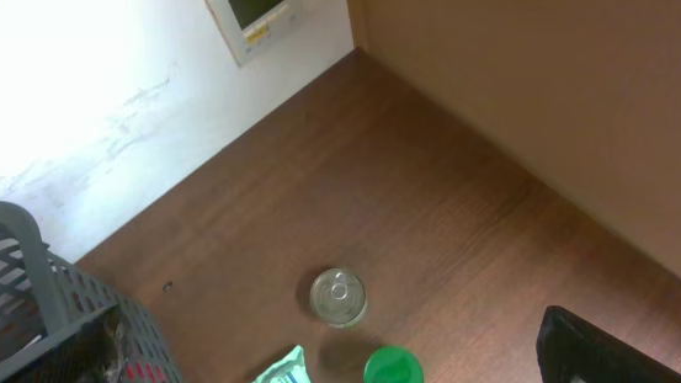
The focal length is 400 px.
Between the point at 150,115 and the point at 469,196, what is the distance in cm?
48.0

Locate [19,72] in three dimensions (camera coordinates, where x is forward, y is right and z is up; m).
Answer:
(0.410, -0.339, 0.126)

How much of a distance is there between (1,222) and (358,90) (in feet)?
1.783

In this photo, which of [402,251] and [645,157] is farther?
[402,251]

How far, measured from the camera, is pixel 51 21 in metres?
0.399

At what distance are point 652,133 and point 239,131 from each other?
0.583 m

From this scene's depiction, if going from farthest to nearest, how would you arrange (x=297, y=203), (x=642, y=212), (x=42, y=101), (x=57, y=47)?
1. (x=297, y=203)
2. (x=642, y=212)
3. (x=42, y=101)
4. (x=57, y=47)

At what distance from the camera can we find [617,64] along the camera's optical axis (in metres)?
0.396

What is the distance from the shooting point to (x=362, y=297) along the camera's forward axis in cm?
53.2

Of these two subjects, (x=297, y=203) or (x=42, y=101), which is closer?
(x=42, y=101)

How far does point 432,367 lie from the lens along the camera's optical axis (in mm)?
513

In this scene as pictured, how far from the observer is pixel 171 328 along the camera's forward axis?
57.8 cm

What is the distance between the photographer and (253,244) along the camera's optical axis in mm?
618

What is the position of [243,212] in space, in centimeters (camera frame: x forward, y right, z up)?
(64.5, -15.7, -3.3)

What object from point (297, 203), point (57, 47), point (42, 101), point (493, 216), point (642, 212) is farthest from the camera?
point (297, 203)

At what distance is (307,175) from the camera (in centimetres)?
65.9

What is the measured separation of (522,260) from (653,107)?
0.812 feet

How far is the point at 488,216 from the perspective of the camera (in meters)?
0.590

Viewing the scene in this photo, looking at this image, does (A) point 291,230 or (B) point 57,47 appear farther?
(A) point 291,230

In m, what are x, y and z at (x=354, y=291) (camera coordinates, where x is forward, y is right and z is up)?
(0.536, 0.018, -0.132)

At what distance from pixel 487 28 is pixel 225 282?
0.502 meters

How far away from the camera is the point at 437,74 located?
635 millimetres

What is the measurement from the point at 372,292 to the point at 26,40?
499 mm
